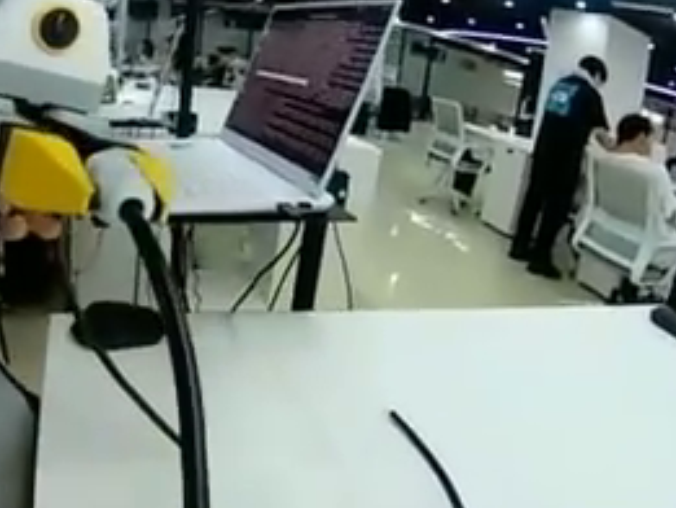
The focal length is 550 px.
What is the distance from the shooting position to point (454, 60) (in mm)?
5448

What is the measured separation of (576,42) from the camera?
17.106ft

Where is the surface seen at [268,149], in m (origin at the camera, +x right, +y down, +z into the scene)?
(-0.092, -0.144, 0.732)

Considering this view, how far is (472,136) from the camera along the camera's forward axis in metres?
4.528

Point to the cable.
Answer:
(174, 356)

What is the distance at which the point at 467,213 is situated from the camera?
4.599 m

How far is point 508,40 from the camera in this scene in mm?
5470

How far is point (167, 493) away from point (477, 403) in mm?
351

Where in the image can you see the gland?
(123, 177)

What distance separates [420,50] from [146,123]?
470.1cm

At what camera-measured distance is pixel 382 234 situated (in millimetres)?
3697

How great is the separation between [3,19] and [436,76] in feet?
18.581

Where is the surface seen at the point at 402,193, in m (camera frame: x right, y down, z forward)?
(0.581, -0.538, 4.808)

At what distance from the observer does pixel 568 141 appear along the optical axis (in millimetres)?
3249

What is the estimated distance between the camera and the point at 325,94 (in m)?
0.647

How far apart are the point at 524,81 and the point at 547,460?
5.599 metres

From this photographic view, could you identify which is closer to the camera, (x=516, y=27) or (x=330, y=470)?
(x=330, y=470)

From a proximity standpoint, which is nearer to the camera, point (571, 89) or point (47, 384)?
point (47, 384)

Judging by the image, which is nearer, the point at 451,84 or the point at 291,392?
the point at 291,392
